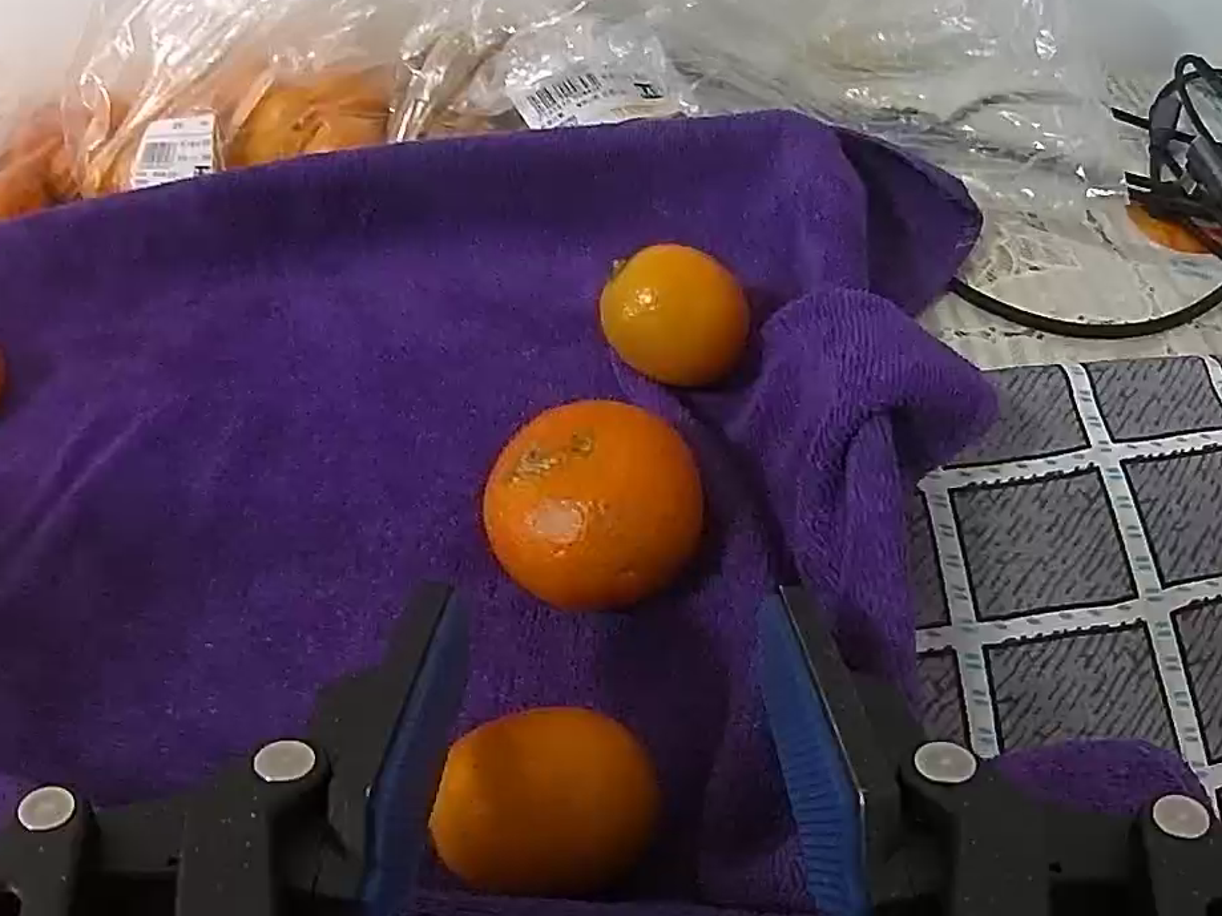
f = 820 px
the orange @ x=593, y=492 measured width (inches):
1.6
